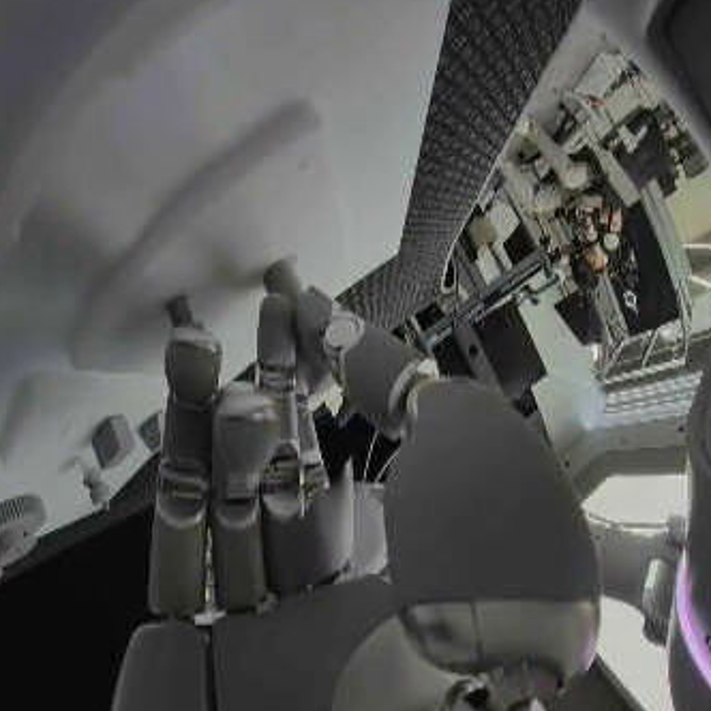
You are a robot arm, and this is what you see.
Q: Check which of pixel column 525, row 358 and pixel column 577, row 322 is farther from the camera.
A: pixel column 577, row 322
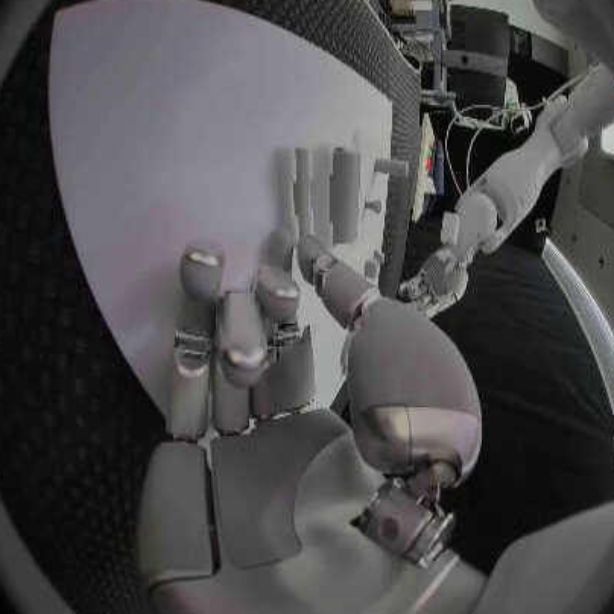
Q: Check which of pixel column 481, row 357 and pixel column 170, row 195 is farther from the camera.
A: pixel column 481, row 357
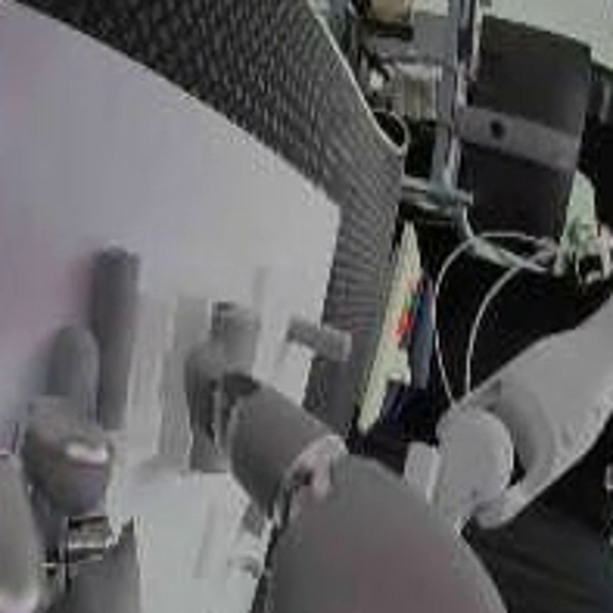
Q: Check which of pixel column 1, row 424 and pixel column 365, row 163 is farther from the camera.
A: pixel column 365, row 163
